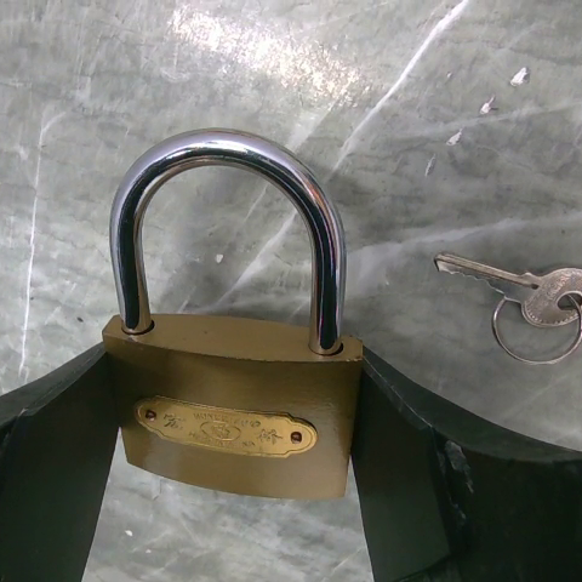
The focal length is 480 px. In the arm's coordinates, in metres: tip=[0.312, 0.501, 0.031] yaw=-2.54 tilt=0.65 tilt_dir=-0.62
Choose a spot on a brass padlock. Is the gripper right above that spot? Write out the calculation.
Brass padlock: pixel (237, 405)
Spot straight below the gripper: (233, 347)
Gap right in the picture ≈ 0.011 m
Gap up in the picture ≈ -0.002 m
Picture right, in the arm's axes = (cos(yaw), sin(yaw)) = (cos(-2.54), sin(-2.54)) = (-0.824, -0.566)
Picture up, in the arm's axes = (-sin(yaw), cos(yaw)) = (0.566, -0.824)
Move = gap right * picture right + gap up * picture up = 0.011 * (-0.824, -0.566) + (-0.002) * (0.566, -0.824) = (-0.010, -0.005) m
New position = tip + move = (0.312, 0.501) + (-0.010, -0.005) = (0.302, 0.496) m
Distance to move = sqrt((-0.010)^2 + (-0.005)^2) = 0.011 m
Lined up (within 0.02 m)? 0.011 < 0.02, so yes
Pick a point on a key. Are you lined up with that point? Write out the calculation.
Key: pixel (538, 294)
Spot straight below the gripper: (233, 347)
Gap right in the picture ≈ 0.087 m
Gap up in the picture ≈ 0.020 m
Picture right, in the arm's axes = (cos(yaw), sin(yaw)) = (cos(-2.54), sin(-2.54)) = (-0.824, -0.566)
Picture up, in the arm's axes = (-sin(yaw), cos(yaw)) = (0.566, -0.824)
Move = gap right * picture right + gap up * picture up = 0.087 * (-0.824, -0.566) + 0.020 * (0.566, -0.824) = (-0.060, -0.066) m
New position = tip + move = (0.312, 0.501) + (-0.060, -0.066) = (0.252, 0.435) m
Distance to move = sqrt((-0.060)^2 + (-0.066)^2) = 0.089 m
Lined up (within 0.02 m)? 0.089 >= 0.02, so no
